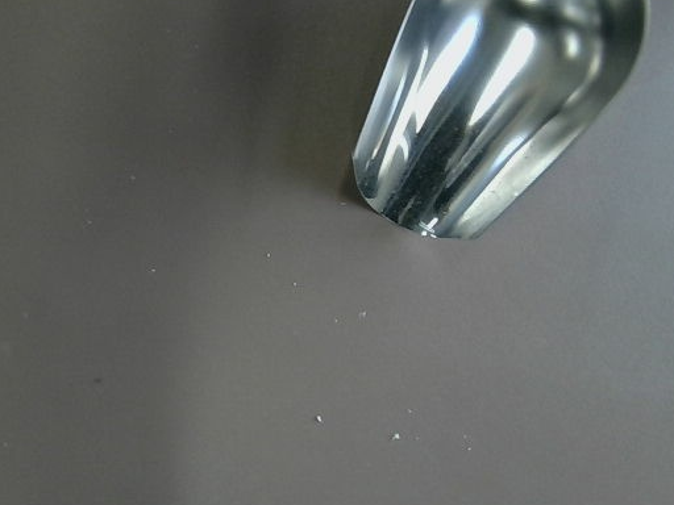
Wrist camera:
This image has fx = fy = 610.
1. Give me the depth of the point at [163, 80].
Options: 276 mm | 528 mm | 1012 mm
276 mm
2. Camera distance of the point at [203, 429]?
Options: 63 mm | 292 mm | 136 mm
292 mm
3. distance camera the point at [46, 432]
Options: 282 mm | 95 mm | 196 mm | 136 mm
282 mm
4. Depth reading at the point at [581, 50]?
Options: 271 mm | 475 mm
271 mm
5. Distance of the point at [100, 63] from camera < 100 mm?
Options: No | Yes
No
